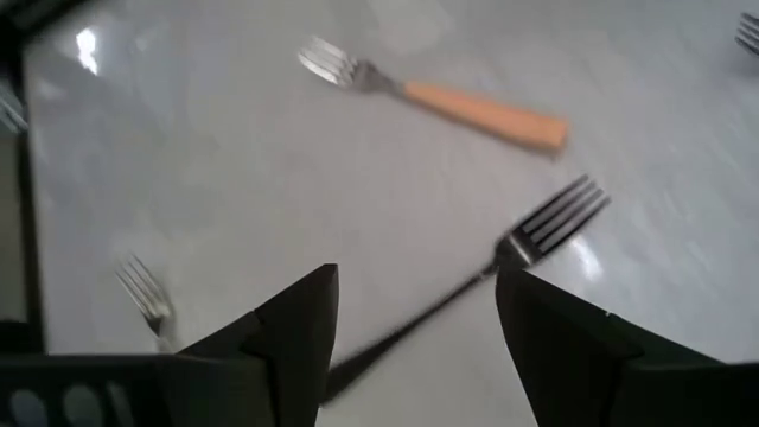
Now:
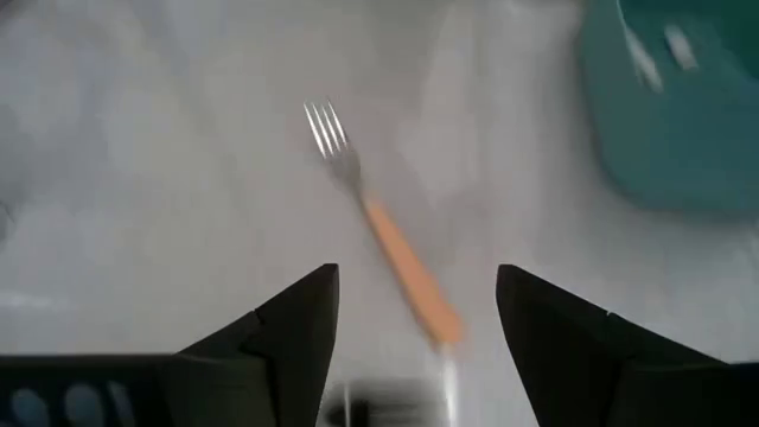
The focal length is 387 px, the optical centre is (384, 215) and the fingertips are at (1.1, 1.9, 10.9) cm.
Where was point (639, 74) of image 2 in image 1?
out of view
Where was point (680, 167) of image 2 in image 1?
out of view
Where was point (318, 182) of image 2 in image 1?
[348, 105]
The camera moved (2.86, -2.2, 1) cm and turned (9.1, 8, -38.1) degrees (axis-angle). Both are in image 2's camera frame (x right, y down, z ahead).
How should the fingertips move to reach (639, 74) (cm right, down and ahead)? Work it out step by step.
Match in image 1: out of view, so can't triangulate
Depth by eye ≈ 27.2 cm
Right of the camera ≈ 18.2 cm
Down from the camera ≈ -10.1 cm
From the fingertips = (right, down, depth) − fingertips = (18.2, -10.1, 27.2) − (1.1, 1.9, 10.9) = (17.1, -12.0, 16.3) cm
Between the fingers? no
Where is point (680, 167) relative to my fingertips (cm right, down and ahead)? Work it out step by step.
Match in image 1: out of view, so can't triangulate
Depth by eye ≈ 26.7 cm
Right of the camera ≈ 20.7 cm
Down from the camera ≈ -3.3 cm
From the fingertips = (right, down, depth) − fingertips = (20.7, -3.3, 26.7) − (1.1, 1.9, 10.9) = (19.6, -5.2, 15.8) cm
Between the fingers? no
